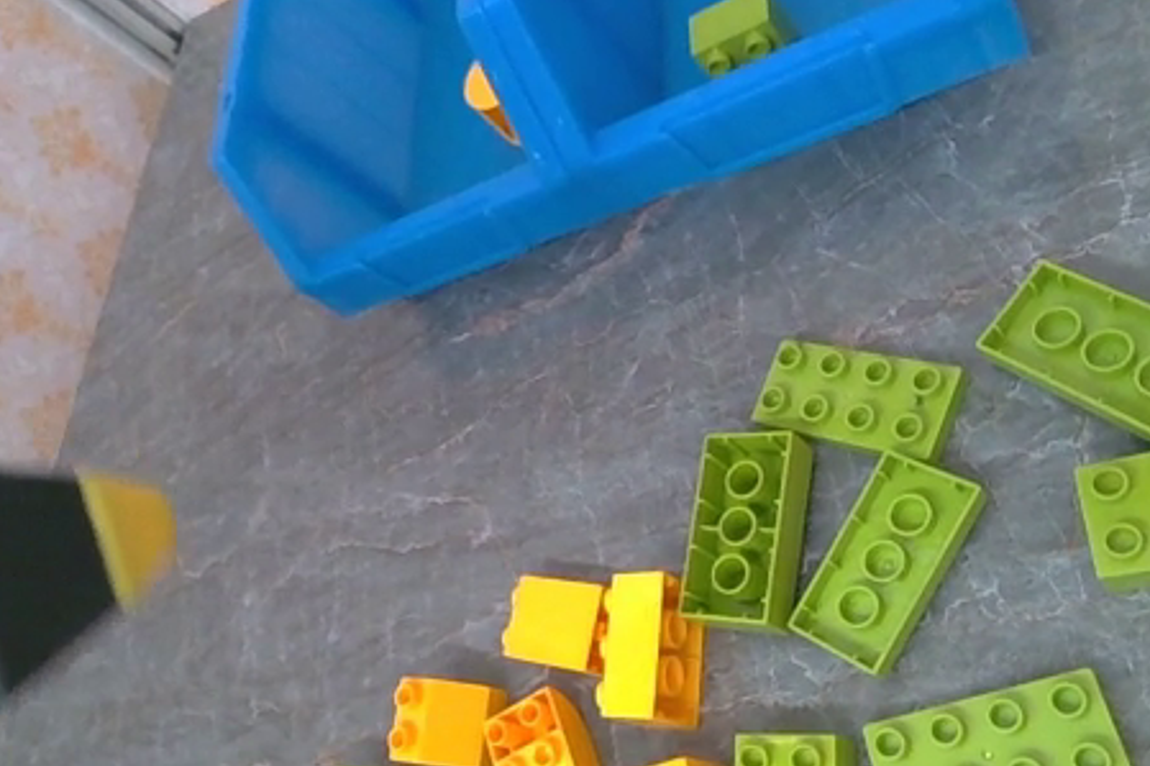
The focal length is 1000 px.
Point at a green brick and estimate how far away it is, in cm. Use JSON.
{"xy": [736, 29], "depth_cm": 37.5}
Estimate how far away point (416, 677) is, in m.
0.39
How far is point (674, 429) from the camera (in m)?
0.38
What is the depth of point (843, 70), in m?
0.32
